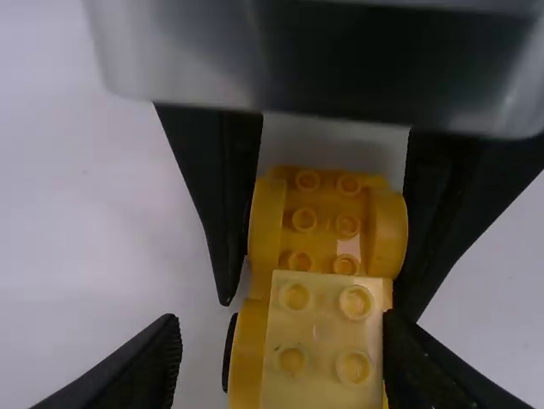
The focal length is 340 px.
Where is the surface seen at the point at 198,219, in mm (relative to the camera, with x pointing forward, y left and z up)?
(149, 33, -6)

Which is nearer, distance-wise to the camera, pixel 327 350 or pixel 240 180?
pixel 327 350

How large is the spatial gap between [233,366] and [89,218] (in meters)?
0.10

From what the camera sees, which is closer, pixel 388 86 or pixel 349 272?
pixel 388 86

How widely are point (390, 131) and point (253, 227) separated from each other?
0.301 ft

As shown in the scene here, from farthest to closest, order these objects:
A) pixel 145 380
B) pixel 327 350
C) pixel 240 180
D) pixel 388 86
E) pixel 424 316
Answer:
pixel 424 316 > pixel 240 180 > pixel 327 350 > pixel 145 380 > pixel 388 86

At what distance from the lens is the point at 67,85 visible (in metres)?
0.17

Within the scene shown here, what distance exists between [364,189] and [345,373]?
6.6 centimetres

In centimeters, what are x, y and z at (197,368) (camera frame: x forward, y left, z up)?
(12.8, 2.9, -6.3)

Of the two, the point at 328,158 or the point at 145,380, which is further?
the point at 328,158

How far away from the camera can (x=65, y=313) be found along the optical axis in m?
0.14

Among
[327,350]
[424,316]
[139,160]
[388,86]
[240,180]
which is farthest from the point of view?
[139,160]

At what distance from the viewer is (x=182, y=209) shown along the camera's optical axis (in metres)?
0.15

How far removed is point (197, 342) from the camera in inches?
5.18

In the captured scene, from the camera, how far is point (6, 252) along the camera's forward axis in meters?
0.14

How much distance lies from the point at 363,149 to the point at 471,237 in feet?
0.25

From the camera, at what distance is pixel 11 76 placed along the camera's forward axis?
0.18 metres

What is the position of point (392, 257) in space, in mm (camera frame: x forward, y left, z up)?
(116, -42, -19)

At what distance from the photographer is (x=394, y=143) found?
162 mm

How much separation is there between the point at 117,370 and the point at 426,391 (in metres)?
0.06

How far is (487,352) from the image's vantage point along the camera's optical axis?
0.425 ft

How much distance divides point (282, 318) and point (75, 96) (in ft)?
0.51

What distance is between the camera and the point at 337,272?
11.7 centimetres
